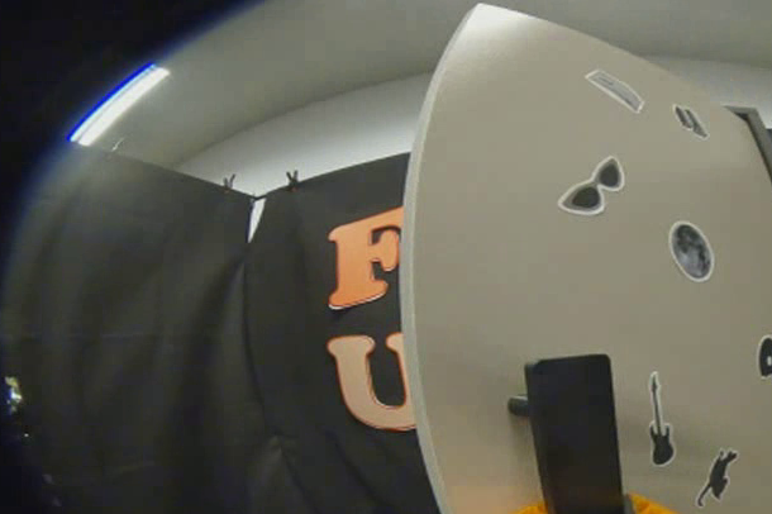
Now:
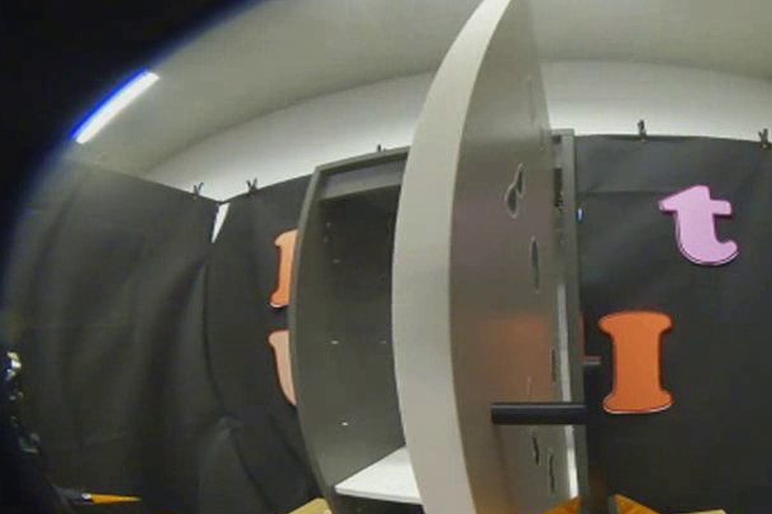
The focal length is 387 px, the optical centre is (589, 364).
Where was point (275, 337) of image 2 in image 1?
[336, 344]
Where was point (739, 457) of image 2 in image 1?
out of view
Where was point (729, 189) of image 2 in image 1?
out of view
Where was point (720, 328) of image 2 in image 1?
out of view
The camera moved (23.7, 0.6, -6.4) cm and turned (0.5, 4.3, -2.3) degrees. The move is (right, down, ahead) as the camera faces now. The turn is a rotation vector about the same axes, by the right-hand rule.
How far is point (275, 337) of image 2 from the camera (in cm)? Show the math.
Same point in image 1: (336, 344)
Lens distortion: too large to triangulate
Depth ≈ 83.1 cm
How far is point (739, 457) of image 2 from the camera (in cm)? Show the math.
Same point in image 1: out of view, so can't triangulate
Depth ≈ 97.2 cm
